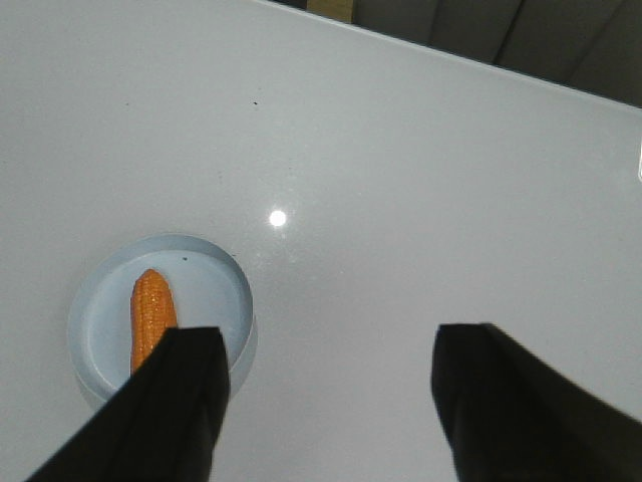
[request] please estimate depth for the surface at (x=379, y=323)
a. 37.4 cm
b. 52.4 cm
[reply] b
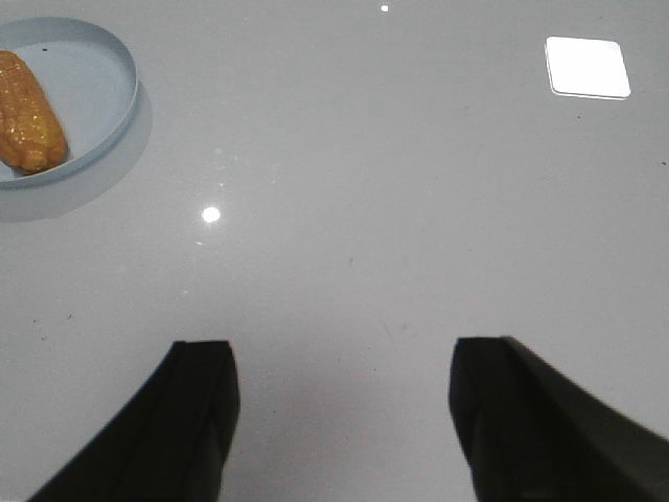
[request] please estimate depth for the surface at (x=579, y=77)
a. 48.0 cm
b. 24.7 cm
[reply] a
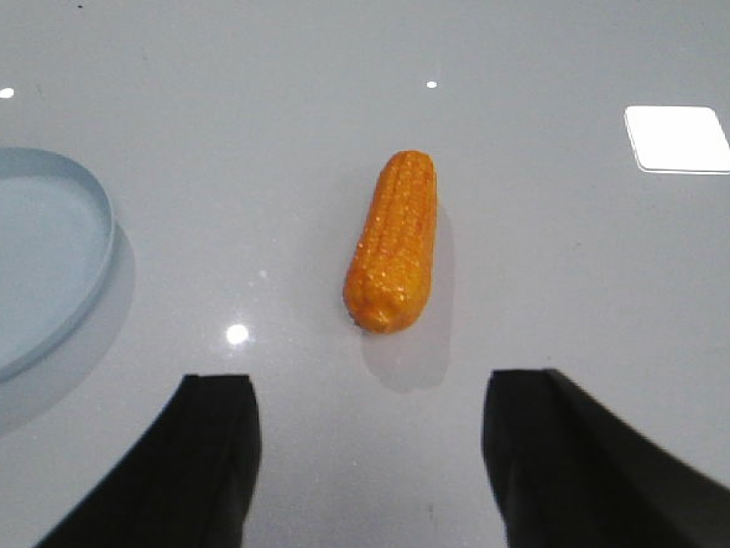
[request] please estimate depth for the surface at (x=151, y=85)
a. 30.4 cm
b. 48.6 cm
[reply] b
